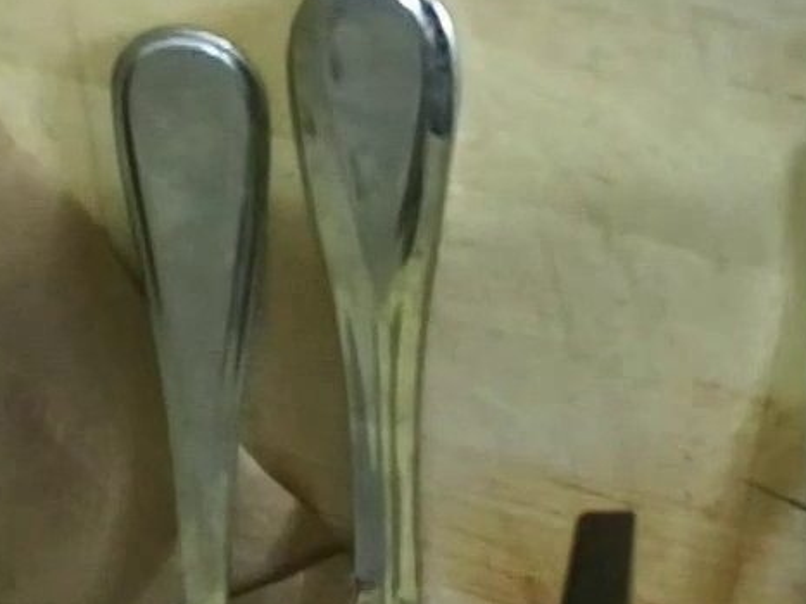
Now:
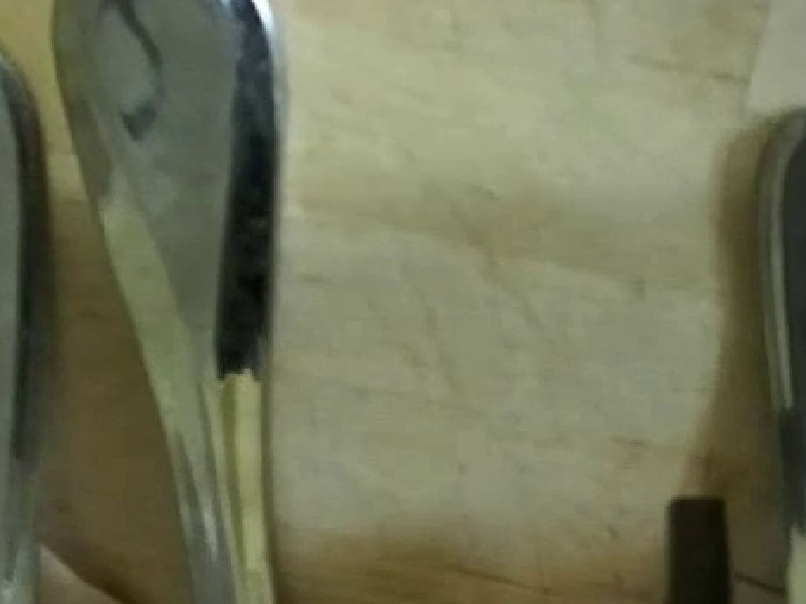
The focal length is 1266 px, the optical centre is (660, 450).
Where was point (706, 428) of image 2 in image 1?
[767, 376]
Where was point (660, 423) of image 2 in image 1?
[730, 370]
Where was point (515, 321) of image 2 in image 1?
[622, 283]
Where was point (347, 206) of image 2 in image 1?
[499, 186]
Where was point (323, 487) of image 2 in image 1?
[460, 409]
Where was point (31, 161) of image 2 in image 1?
[260, 142]
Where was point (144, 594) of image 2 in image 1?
[312, 489]
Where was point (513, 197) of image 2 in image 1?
[628, 185]
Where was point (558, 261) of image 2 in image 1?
[659, 237]
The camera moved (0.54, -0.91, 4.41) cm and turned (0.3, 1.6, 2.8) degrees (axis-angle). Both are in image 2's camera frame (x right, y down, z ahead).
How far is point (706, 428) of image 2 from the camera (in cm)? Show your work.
Same point in image 1: (767, 376)
Lens distortion: small
Without the rotation = (767, 376) rotated by (-0.3, -1.6, -2.8) degrees = (728, 379)
Parallax in y = 379 − 428 = -49 px
Pixels from centre = 379 − 450 = -71 px
Depth = (focal length × move down − pixels from centre × move ahead) ÷ parallax = (1266 × (-0.91) − (-71) × 4.41) ÷ (-49) = (-1152.06 − (-313.11)) ÷ (-49) = -838.95 ÷ (-49) = 17.1 cm
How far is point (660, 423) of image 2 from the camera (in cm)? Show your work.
Same point in image 1: (730, 370)
Lens distortion: small
Without the rotation = (730, 370) rotated by (-0.3, -1.6, -2.8) degrees = (691, 374)
Parallax in y = 374 − 423 = -49 px
Pixels from centre = 374 − 450 = -76 px
Depth = (focal length × move down − pixels from centre × move ahead) ÷ parallax = (1266 × (-0.91) − (-76) × 4.41) ÷ (-49) = (-1152.06 − (-335.16)) ÷ (-49) = -816.9 ÷ (-49) = 16.7 cm
